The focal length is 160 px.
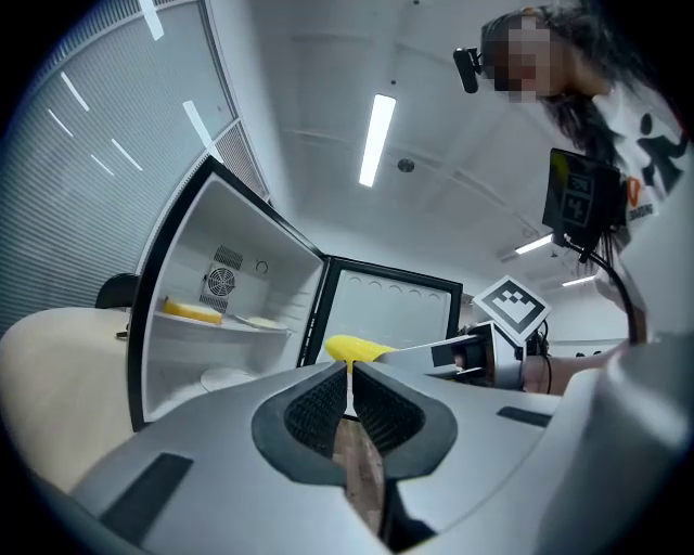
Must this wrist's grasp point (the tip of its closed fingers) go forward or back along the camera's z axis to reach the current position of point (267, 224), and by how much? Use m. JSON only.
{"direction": "forward", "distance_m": 0.211}

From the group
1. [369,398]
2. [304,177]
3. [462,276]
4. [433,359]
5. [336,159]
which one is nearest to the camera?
[369,398]

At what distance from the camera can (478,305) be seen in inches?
5.32

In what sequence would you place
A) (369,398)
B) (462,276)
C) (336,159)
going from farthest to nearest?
(462,276), (336,159), (369,398)

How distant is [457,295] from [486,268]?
13.691 feet

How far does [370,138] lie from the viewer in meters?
1.409

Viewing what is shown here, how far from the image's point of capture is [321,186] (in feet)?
10.129

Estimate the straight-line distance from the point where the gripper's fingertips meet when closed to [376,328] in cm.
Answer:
34.0

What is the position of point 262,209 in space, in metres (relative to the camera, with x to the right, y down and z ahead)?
(-0.168, -0.134, 0.288)

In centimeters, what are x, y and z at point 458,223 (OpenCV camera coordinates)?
(251.2, -123.4, 323.2)

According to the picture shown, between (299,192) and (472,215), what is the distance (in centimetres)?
358.3

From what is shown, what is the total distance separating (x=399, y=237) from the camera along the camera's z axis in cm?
316.5

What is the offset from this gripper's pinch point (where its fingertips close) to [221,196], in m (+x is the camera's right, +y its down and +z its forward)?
(-0.233, -0.198, 0.121)

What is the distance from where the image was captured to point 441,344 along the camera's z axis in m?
0.130

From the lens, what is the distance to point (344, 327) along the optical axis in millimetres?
438

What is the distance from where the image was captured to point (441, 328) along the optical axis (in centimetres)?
41.0

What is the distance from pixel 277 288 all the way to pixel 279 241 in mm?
203

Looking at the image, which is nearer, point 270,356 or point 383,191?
point 270,356

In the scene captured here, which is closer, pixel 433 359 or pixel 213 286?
pixel 433 359

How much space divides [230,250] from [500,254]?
206.39 inches

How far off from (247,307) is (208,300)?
0.133 meters

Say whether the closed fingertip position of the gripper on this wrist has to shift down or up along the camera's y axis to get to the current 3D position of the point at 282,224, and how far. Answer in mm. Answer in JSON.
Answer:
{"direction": "up", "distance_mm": 171}

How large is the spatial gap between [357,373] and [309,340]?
37.2 centimetres

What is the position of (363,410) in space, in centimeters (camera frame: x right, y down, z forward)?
(1.0, 8.6, 8.8)

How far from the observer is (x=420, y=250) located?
3.173 metres

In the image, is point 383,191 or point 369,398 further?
point 383,191

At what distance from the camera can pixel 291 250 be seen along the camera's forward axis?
0.443 meters
